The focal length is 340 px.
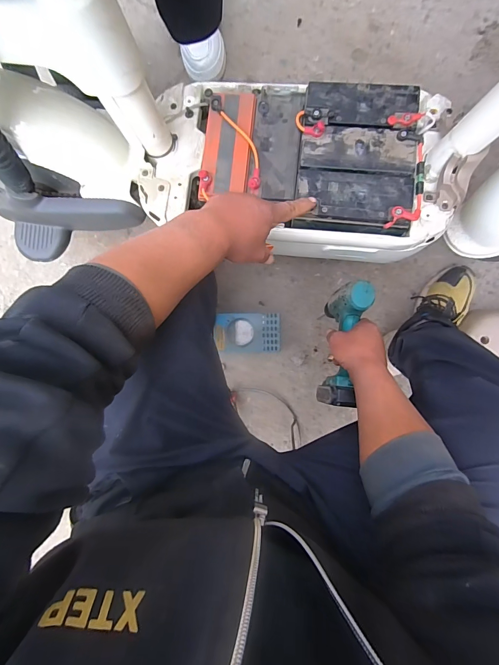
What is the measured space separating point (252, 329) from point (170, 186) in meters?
0.348

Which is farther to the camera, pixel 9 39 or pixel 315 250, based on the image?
pixel 315 250

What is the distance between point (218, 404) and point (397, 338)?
1.408ft

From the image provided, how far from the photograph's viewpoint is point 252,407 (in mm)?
817

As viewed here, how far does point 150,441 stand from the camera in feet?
1.247

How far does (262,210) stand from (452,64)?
2.513 ft

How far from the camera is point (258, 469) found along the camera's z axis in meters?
0.403

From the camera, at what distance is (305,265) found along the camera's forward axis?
808 mm

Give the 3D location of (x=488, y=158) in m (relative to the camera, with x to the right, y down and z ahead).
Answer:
(0.539, -0.392, 0.764)

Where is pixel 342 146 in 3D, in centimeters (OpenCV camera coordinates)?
(14.2, -28.5, 51.8)

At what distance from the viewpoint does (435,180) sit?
0.518 meters

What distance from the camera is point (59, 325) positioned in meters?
0.212

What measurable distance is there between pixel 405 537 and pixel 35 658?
26.2 centimetres

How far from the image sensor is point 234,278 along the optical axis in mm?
814

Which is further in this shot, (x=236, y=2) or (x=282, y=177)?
(x=236, y=2)

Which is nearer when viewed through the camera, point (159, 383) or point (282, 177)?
point (159, 383)

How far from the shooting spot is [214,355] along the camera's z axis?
418mm

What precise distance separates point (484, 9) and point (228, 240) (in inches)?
37.91

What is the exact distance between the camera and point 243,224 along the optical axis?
1.207ft

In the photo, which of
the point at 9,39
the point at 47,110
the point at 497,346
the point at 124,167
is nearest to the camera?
the point at 9,39

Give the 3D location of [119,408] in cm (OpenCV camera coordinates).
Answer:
(-14.1, 8.3, 36.6)

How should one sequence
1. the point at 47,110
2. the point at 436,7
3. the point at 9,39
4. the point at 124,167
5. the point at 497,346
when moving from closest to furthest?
1. the point at 9,39
2. the point at 47,110
3. the point at 124,167
4. the point at 497,346
5. the point at 436,7

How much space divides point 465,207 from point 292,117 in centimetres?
35.1
